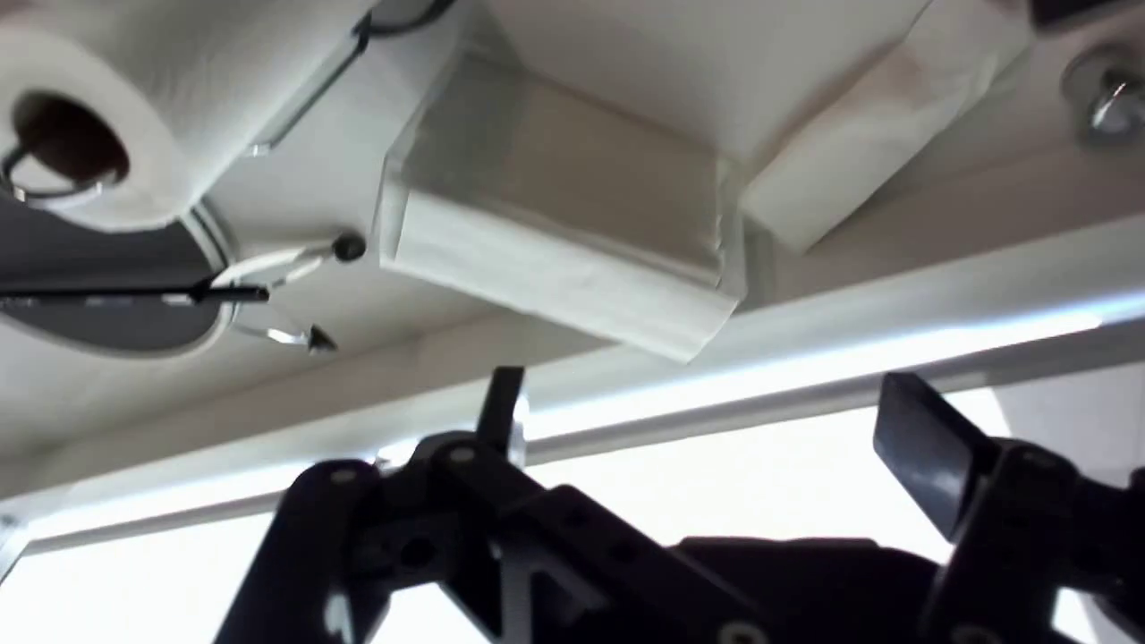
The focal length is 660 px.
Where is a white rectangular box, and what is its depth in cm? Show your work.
Pixel: (572, 169)
Edges: (394, 144), (745, 257)
Span in pixels = sqrt((745 - 394)^2 + (257 - 144)^2) = 369 px
True span ≈ 26.0 cm
Depth = focal length * true span / span in pixels = 660 * 26.0 / 369 = 46.5 cm
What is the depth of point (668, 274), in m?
0.450
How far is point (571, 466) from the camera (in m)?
0.716
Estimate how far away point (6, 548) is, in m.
1.226
